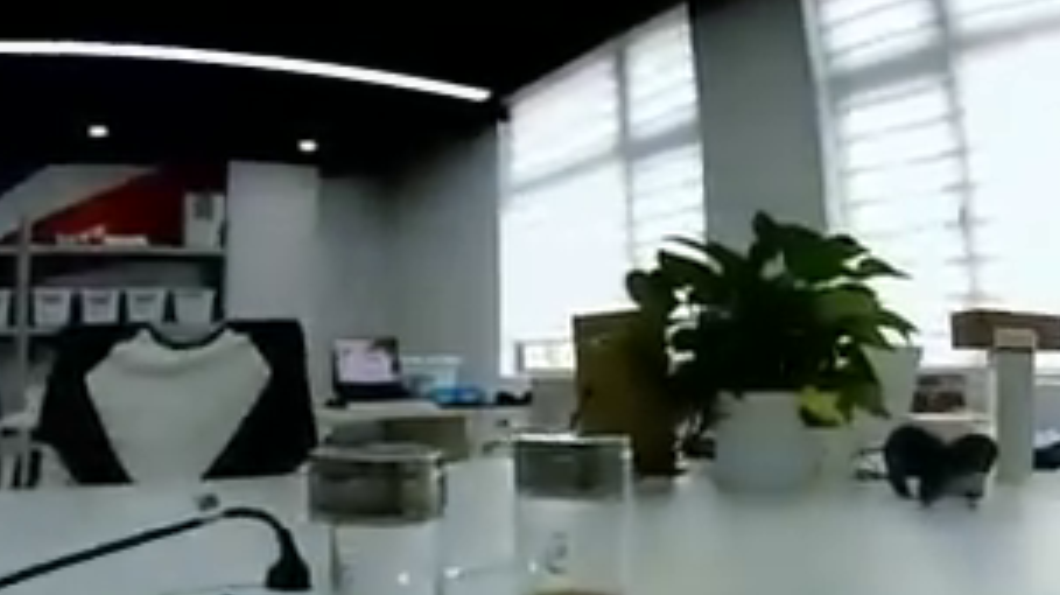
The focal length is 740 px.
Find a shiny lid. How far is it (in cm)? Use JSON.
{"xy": [362, 484], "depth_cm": 26.1}
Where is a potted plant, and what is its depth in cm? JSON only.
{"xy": [774, 327], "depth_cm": 87.2}
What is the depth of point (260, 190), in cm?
506.5
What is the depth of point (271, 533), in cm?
68.2
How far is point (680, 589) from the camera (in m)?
0.497
